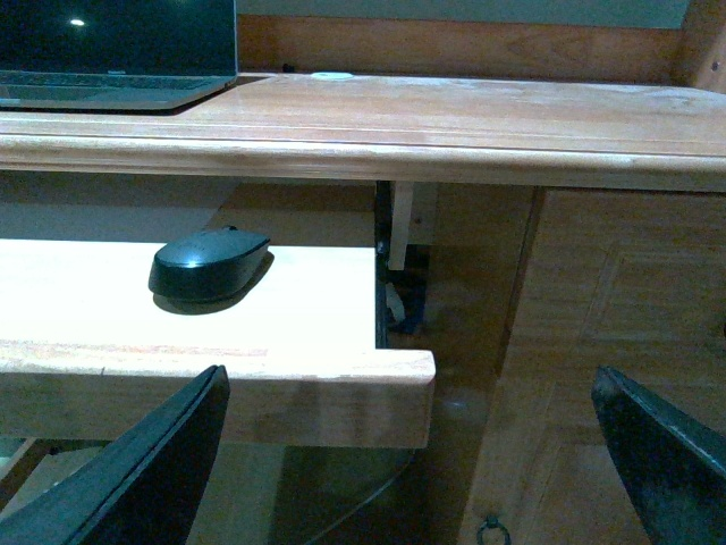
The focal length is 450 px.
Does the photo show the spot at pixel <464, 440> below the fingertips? Yes.
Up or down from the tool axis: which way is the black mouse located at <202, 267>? Down.
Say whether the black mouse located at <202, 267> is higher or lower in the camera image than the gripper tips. Higher.
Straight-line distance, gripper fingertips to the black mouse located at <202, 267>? About 196 mm.
